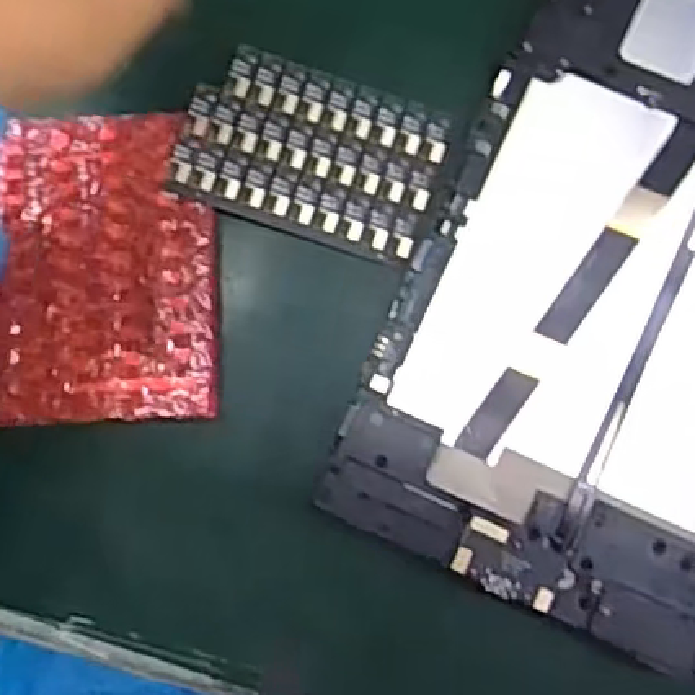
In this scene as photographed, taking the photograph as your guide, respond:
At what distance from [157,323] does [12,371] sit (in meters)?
0.060

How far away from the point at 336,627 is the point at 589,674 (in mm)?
94

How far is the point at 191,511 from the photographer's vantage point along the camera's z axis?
1.196 feet

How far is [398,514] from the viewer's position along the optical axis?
328 millimetres

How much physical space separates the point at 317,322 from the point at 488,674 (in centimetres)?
14.6

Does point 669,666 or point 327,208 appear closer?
point 669,666

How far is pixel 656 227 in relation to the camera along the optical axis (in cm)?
33.0

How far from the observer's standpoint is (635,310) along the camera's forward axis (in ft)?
1.074

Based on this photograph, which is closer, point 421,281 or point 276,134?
point 421,281

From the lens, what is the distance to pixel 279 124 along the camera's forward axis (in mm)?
367

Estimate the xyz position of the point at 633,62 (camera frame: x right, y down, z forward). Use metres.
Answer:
(0.104, -0.104, 0.337)

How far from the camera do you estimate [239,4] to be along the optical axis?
46.9cm

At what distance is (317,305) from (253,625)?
126 millimetres

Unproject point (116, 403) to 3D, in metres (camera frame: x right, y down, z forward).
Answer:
(-0.089, 0.022, 0.357)

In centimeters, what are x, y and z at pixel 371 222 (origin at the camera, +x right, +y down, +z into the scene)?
(0.9, -4.9, 36.2)

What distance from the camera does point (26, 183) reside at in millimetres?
369

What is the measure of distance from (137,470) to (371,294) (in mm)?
115

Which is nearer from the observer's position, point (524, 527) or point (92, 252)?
point (524, 527)

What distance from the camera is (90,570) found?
14.30 inches

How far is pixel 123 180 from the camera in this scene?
366 millimetres

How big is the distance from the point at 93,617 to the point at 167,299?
0.414 feet
